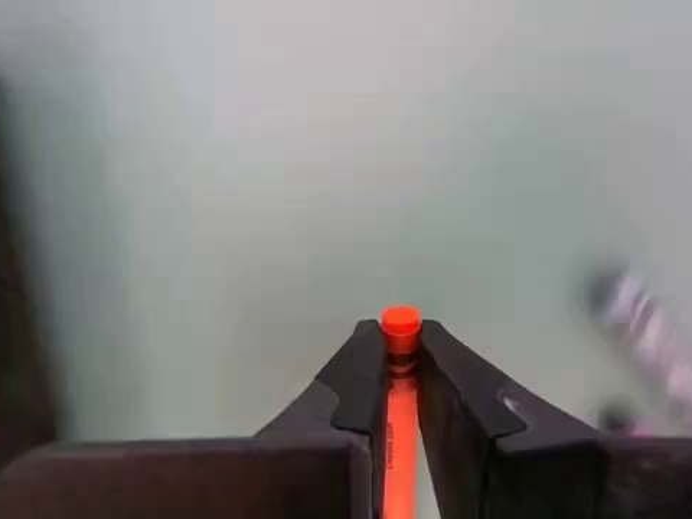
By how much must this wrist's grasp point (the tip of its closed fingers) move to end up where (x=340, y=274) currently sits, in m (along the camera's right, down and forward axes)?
(-0.014, -0.016, 0.012)

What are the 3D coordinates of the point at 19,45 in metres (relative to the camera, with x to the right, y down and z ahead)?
(-0.081, -0.053, 0.118)

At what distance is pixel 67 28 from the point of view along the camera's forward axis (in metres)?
0.115

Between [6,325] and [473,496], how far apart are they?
122 millimetres

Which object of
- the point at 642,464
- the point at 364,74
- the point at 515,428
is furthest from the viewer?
the point at 364,74

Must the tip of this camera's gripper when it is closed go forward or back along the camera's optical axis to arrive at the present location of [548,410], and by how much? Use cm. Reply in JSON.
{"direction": "back", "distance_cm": 4.5}

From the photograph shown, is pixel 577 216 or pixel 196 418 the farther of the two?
pixel 196 418

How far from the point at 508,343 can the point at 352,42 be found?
84 mm

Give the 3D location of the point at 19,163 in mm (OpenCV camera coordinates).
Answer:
(-86, -25, 124)

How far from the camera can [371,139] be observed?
0.113 metres

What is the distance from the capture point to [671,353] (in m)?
0.116

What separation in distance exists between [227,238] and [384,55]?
0.195 feet

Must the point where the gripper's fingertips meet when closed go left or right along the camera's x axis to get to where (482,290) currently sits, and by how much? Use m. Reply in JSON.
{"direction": "right", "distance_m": 0.022}

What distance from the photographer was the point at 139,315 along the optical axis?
129mm

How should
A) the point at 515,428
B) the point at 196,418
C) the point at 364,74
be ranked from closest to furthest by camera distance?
the point at 515,428 → the point at 364,74 → the point at 196,418

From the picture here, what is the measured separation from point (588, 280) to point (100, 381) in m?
0.136

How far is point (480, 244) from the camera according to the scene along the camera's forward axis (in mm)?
115

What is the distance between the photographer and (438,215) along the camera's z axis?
4.53 inches

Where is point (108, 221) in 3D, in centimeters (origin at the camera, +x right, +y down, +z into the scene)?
(-6.3, -1.0, 12.5)

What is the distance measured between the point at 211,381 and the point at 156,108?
0.241 ft

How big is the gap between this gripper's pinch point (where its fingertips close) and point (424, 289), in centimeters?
1.8

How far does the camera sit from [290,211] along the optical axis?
0.119 meters

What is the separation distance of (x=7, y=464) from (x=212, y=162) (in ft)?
0.305

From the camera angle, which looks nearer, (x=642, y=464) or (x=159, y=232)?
(x=642, y=464)

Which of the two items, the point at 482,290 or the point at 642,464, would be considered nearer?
the point at 642,464

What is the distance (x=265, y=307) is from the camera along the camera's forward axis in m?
0.125

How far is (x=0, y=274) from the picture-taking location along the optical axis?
12.1cm
